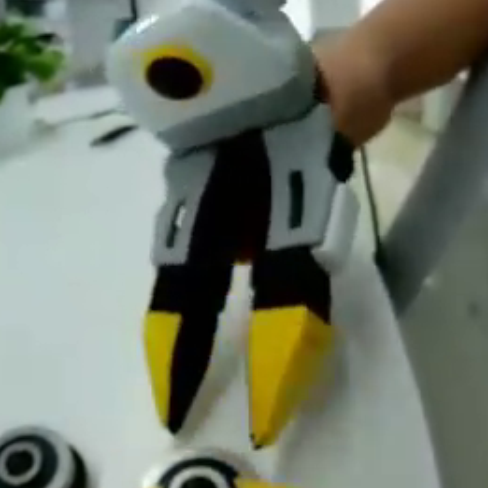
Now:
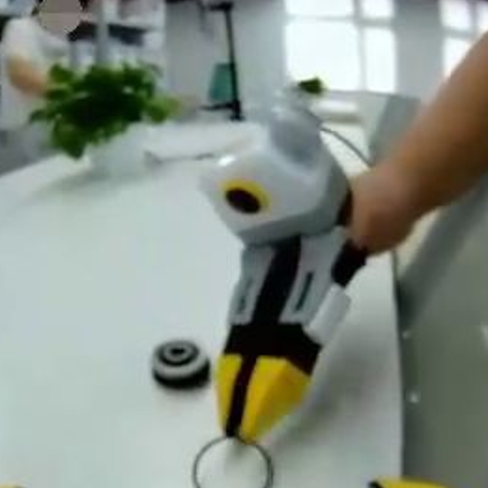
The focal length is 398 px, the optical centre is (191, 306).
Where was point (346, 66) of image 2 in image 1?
hidden
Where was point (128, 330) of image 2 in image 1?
out of view
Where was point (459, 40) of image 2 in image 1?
out of view
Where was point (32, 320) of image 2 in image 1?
out of view
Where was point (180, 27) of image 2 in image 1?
out of view
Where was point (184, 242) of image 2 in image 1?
[61, 226]
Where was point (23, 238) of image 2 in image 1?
out of view
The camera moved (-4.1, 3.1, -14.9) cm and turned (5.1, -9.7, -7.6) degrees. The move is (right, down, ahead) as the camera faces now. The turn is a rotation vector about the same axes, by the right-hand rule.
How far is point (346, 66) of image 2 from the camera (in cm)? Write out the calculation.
In image 1: hidden, so can't triangulate
Depth by eye ≈ 387.0 cm
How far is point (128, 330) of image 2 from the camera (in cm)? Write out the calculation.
In image 1: out of view, so can't triangulate
Depth by eye ≈ 35.3 cm
